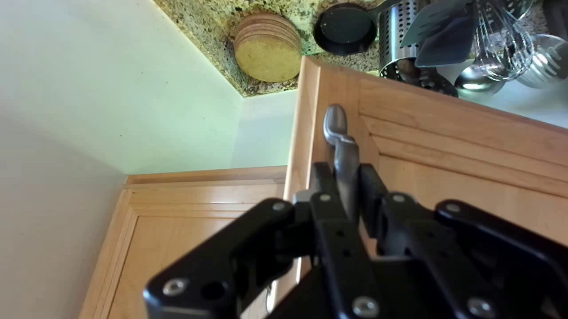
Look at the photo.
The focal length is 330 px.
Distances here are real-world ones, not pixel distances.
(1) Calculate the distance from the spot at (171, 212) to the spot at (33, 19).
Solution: 14.3 inches
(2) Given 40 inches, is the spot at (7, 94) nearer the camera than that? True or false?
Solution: true
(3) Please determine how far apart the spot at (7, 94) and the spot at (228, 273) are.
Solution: 21.6 inches
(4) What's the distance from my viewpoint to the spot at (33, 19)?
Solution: 19.7 inches
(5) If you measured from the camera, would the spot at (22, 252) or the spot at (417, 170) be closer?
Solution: the spot at (417, 170)
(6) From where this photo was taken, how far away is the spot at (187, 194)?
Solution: 19.9 inches
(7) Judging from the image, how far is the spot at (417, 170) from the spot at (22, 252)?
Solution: 21.7 inches
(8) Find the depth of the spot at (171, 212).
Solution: 20.4 inches
